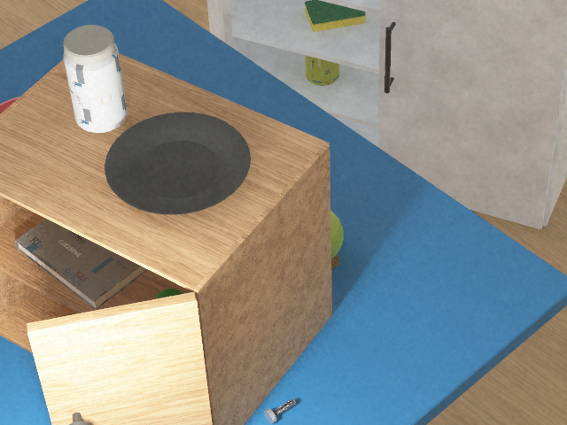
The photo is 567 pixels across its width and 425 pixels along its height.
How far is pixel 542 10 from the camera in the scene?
8.393ft

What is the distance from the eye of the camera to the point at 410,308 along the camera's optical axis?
187.0 centimetres

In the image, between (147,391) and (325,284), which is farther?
(325,284)

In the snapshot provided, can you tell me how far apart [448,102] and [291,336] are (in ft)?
3.780

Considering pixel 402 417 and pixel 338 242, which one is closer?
pixel 402 417

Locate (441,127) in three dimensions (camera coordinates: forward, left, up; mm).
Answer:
(2869, -324, 173)

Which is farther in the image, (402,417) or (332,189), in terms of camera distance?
(332,189)

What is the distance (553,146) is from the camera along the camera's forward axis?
278.1 cm

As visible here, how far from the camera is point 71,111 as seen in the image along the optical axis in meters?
1.695

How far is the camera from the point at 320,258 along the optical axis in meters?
1.751

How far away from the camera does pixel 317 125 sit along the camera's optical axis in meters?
2.122

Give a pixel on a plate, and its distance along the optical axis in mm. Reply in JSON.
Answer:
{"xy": [177, 163], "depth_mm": 1620}

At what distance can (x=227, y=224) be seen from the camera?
155.7 centimetres

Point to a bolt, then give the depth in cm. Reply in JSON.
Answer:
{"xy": [276, 412], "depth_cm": 174.8}

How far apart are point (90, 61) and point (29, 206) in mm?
178

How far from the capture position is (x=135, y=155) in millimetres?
1627

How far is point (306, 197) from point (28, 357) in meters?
0.461

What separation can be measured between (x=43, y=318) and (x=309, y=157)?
0.475 m

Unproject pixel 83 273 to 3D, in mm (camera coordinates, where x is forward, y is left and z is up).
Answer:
(1699, 242, -74)
